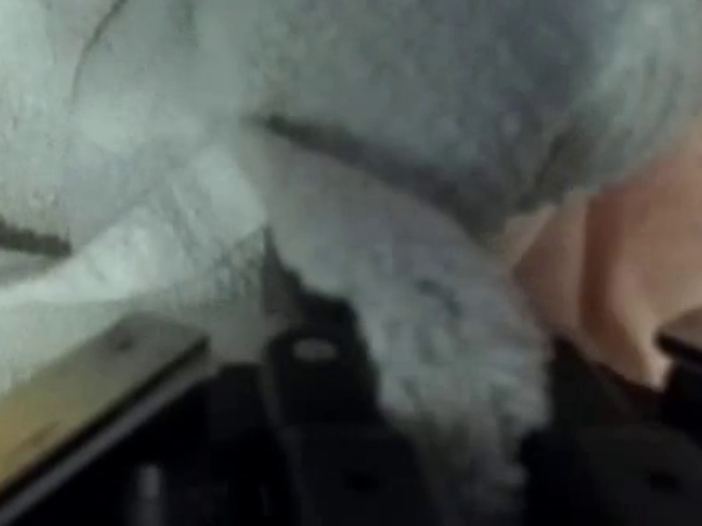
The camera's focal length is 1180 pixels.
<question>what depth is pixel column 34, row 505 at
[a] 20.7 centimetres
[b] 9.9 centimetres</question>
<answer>b</answer>
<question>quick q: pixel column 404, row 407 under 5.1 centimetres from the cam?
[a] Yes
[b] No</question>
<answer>b</answer>
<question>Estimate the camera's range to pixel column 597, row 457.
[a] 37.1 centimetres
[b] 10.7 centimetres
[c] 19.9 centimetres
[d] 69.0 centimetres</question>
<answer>b</answer>
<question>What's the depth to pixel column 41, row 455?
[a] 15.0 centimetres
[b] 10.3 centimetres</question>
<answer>b</answer>
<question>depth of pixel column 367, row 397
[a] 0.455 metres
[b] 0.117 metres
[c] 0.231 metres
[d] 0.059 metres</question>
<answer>b</answer>
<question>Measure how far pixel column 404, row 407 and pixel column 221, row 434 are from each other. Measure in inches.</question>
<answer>0.7 inches</answer>
